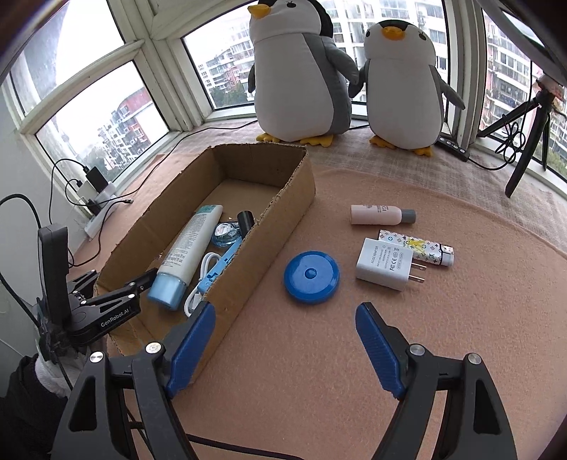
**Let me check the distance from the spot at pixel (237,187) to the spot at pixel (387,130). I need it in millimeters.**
about 242 mm

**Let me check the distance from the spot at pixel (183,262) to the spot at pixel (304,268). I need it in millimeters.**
about 122 mm

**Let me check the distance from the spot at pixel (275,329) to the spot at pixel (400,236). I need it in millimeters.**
about 146 mm

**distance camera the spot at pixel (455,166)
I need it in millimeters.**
about 241 mm

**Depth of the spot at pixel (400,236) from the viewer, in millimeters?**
about 191 mm

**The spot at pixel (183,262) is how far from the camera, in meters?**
about 0.207 m

